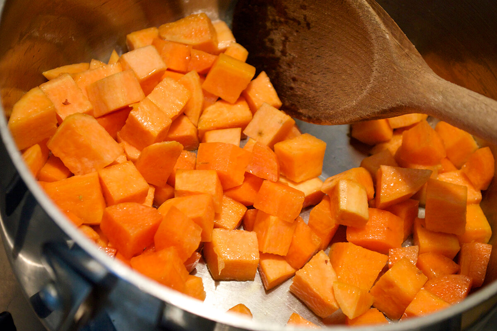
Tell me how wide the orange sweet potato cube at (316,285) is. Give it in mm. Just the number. 15
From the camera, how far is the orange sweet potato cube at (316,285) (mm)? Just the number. 181
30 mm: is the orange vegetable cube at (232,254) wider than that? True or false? False.
